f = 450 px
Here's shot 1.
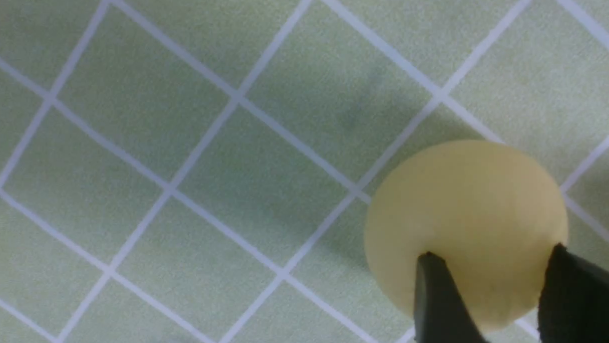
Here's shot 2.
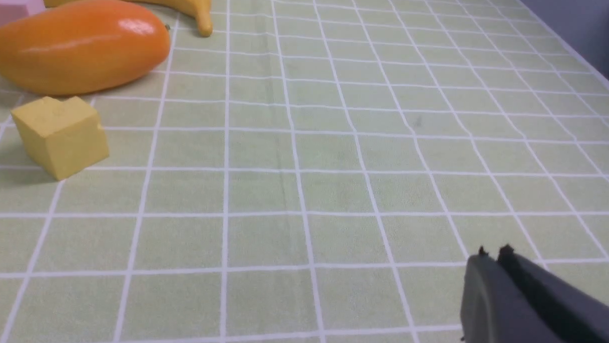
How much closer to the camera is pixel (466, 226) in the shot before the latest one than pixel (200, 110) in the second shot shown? 243 mm
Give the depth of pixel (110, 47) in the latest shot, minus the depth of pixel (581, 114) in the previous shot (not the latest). 185 mm
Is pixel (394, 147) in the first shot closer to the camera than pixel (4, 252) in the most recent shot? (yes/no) yes
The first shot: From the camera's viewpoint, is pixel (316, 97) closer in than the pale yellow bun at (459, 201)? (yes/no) no
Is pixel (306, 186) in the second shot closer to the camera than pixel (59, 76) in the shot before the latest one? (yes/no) no
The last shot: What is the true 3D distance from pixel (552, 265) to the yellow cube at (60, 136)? 302 mm
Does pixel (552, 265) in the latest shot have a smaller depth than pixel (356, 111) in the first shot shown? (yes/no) no
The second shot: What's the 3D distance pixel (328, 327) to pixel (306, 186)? 101 mm
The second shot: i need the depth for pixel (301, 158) 322 mm
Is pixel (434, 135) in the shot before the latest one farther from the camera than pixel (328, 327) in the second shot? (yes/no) no
